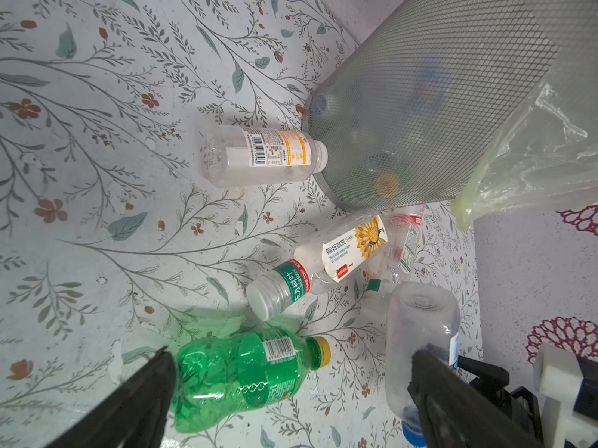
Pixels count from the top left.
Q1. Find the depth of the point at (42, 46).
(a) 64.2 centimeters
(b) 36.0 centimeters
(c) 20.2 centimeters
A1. (c)

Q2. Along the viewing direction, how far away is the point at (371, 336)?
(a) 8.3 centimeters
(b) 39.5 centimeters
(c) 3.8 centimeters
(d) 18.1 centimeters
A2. (b)

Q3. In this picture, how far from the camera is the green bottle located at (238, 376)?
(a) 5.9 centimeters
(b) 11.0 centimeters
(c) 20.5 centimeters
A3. (c)

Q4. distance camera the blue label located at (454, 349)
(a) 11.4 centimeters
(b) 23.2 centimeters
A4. (b)

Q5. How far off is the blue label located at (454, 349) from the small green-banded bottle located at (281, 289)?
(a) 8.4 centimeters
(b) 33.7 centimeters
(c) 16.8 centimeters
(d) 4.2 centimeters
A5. (c)

